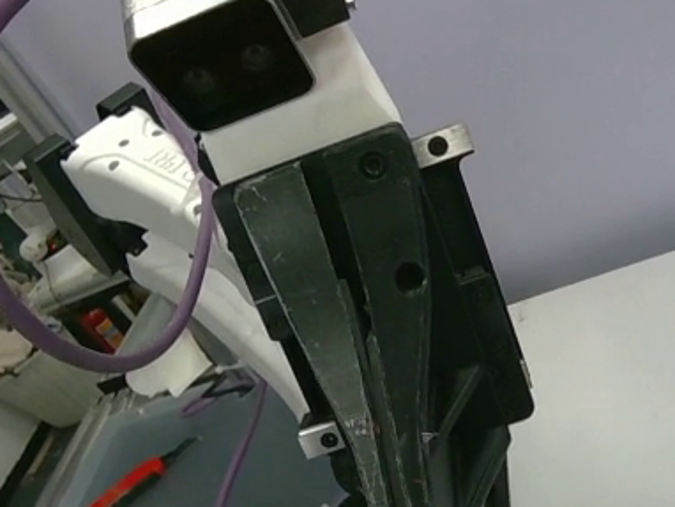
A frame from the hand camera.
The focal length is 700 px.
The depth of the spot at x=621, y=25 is 24.3 in.
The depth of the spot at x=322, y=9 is 7.7 in.
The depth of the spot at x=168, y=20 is 7.1 in.
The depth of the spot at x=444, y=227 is 8.2 in.
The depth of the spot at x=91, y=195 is 19.0 in.
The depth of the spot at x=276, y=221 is 7.4 in.
